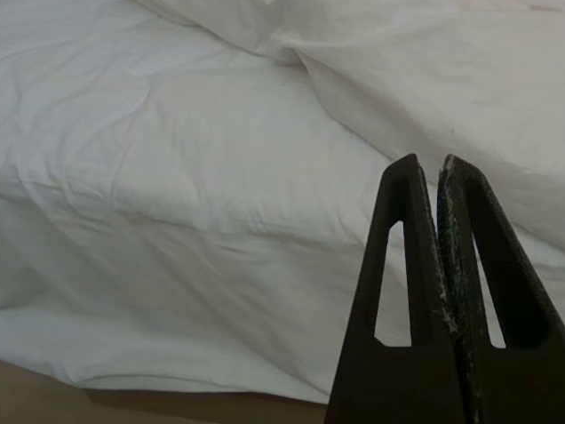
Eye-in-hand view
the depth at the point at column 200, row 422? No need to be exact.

About 95 cm from the camera.

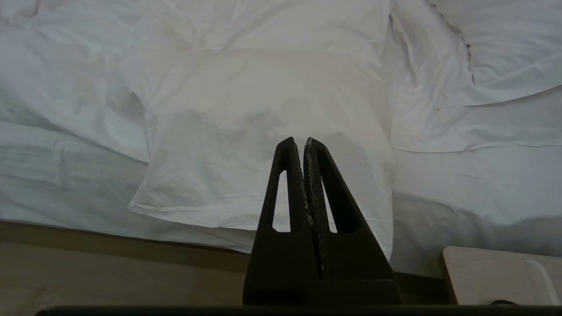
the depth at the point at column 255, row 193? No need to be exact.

About 42 cm from the camera.

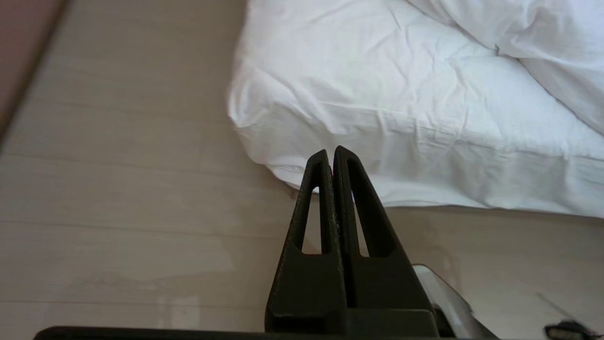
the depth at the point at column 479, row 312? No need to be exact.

About 100 cm from the camera.

